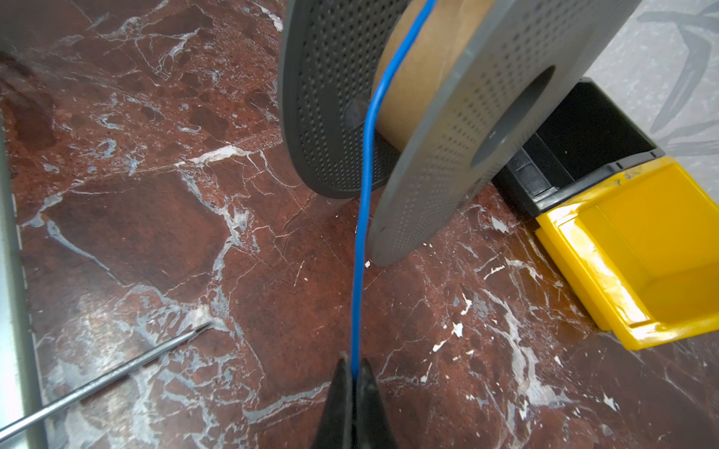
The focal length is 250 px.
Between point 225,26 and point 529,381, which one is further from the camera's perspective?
point 225,26

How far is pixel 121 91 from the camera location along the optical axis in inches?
7.85

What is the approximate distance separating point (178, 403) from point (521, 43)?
0.194 metres

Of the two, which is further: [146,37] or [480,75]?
[146,37]

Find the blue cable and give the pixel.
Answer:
[364,195]

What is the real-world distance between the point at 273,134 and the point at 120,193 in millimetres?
116

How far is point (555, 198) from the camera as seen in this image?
0.767 feet

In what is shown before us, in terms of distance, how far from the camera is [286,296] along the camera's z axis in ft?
0.548

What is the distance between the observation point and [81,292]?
13.6cm

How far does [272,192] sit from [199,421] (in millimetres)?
138

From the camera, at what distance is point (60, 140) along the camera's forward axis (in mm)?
168

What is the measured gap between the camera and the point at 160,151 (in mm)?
186

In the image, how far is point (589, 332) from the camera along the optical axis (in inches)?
9.17

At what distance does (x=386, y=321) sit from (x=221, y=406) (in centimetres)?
10.7

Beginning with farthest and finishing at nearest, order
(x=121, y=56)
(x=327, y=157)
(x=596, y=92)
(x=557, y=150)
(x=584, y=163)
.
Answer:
1. (x=557, y=150)
2. (x=584, y=163)
3. (x=596, y=92)
4. (x=121, y=56)
5. (x=327, y=157)

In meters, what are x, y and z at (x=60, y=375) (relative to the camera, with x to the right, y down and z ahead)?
(-0.137, 0.066, 0.120)

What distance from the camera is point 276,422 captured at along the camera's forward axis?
0.446 feet

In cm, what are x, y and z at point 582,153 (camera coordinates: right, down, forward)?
(30.7, -9.0, 33.4)
